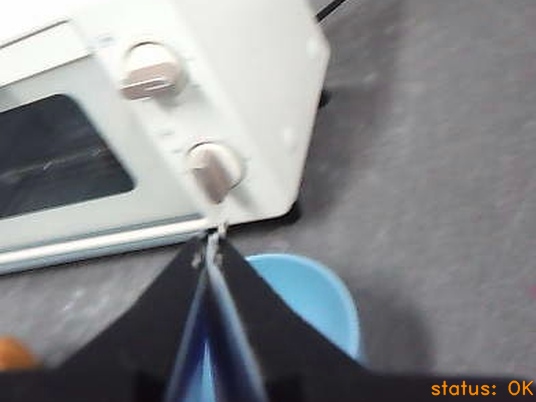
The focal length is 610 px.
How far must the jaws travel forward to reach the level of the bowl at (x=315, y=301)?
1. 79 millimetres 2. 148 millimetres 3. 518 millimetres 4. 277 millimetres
2
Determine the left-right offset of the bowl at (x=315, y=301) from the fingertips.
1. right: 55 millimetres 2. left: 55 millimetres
1
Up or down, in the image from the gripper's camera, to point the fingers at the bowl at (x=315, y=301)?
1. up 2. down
2
